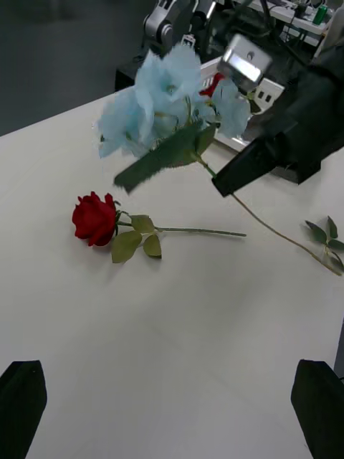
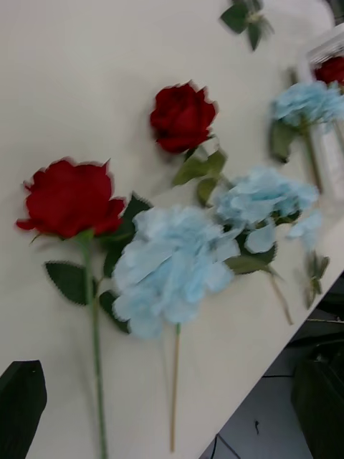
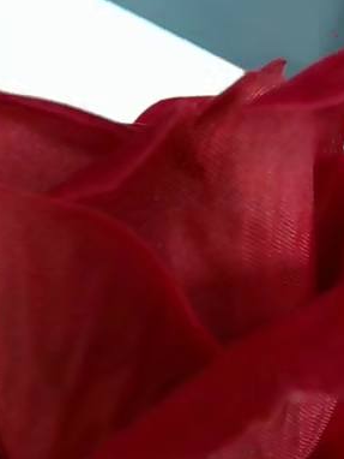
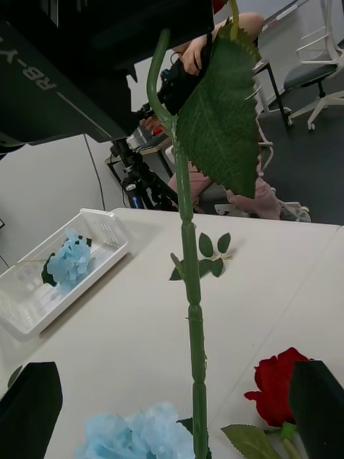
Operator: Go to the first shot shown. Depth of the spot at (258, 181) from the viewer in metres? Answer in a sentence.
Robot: It's about 0.67 meters away.
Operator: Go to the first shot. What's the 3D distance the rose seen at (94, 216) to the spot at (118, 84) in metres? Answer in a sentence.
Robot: They're about 2.22 meters apart.
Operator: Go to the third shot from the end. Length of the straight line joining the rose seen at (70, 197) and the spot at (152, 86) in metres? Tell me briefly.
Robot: Around 0.22 meters.
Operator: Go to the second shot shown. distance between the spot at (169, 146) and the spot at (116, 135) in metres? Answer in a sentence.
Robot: The distance is about 0.06 meters.
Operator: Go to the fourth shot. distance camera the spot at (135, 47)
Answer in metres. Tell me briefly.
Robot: Depth: 0.14 meters.
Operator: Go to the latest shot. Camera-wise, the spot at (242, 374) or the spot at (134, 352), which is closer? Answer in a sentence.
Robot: That's the spot at (242, 374).
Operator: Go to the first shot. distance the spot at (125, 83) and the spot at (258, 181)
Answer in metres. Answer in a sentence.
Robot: I'd say 1.97 meters.
